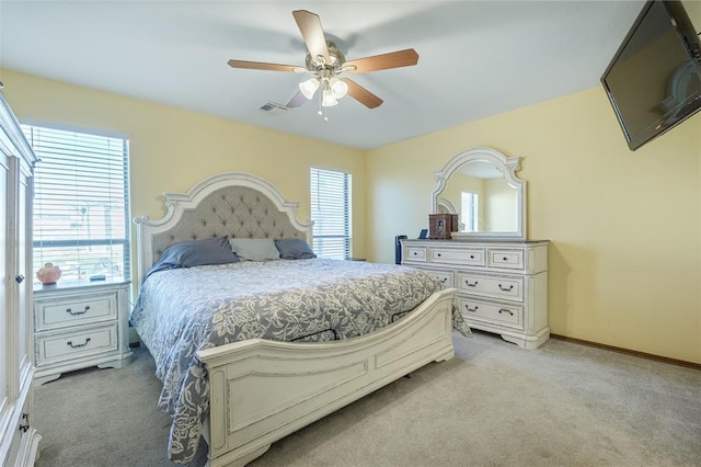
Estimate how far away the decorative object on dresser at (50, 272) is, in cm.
250.8
